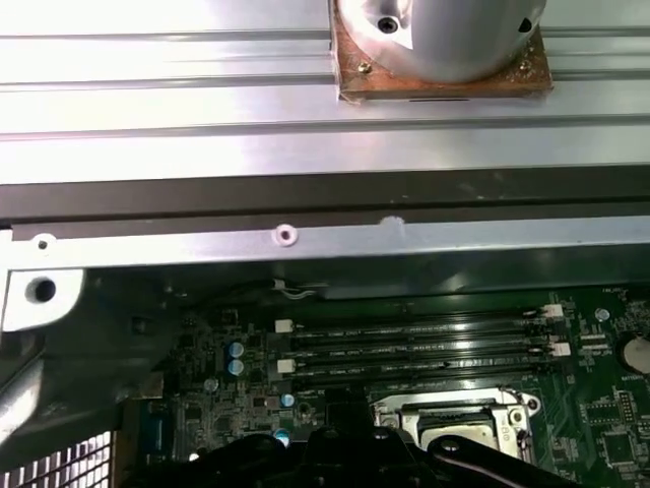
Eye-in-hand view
depth at the point at <103, 459> (centimeters) = 16.7
distance between the point at <477, 232> and the point at <580, 411> (centimeters) = 19.8
measured depth of the point at <562, 269> (centimeters) = 18.8
camera range to the point at <596, 173> (centimeters) = 9.1
depth of the point at <477, 232> (centimeters) = 8.7
the point at <103, 459> to the point at <596, 173> straight line (centimeters) = 20.2
farther from viewpoint the point at <633, 27> vs the point at <334, 286> = point at <633, 27>
the point at <580, 411> z distance from camera (centimeters) = 22.2
